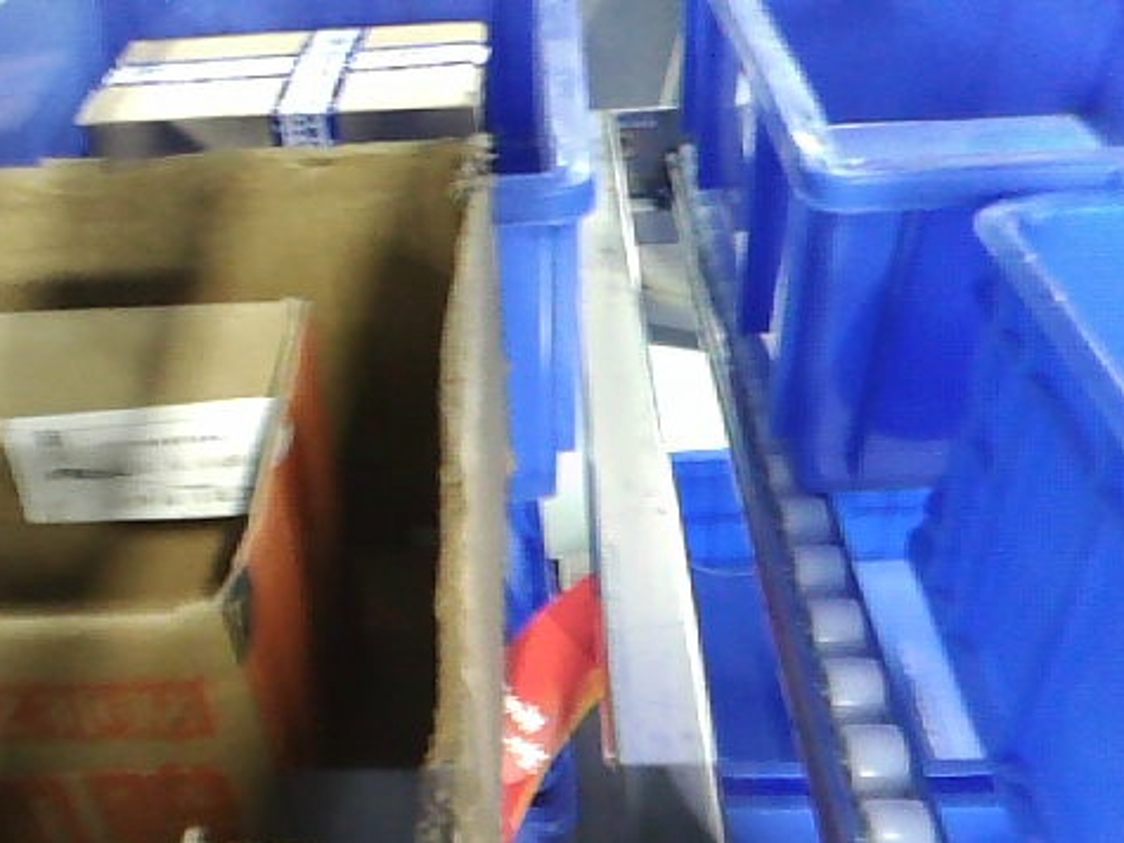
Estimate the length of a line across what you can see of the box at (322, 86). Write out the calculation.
Real span ≈ 24.0 cm
Edge pixels: (87, 101), (481, 77)
Span in pixels = sqrt((481 - 87)^2 + (101 - 77)^2) = 395 px
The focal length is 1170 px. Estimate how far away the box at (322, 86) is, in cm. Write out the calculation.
Distance from the camera = focal length * real span / span in pixels = 1170 * 24.0 / 395 = 71.1 cm
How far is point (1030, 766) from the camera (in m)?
0.41
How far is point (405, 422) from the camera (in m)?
0.48
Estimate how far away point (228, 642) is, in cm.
28.1
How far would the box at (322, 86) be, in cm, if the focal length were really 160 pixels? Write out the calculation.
Distance from the camera = focal length * real span / span in pixels = 160 * 24.0 / 395 = 9.7 cm
